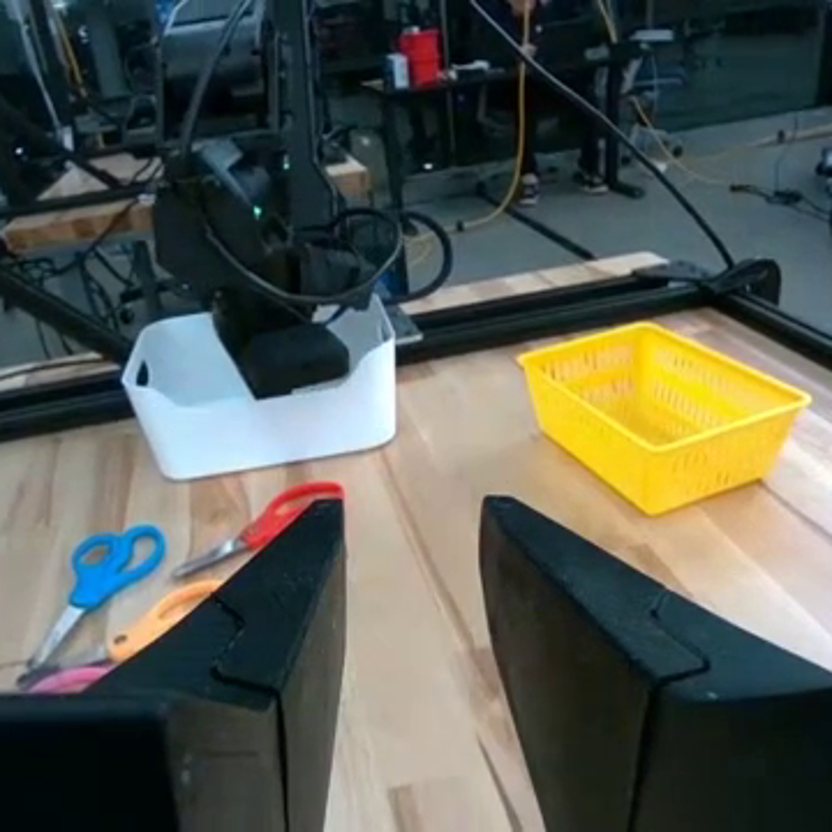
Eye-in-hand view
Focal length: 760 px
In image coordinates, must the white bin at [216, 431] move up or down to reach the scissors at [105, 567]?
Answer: Down.
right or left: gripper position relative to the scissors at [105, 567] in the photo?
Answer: Right.
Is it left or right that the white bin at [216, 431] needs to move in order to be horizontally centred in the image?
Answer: Right.
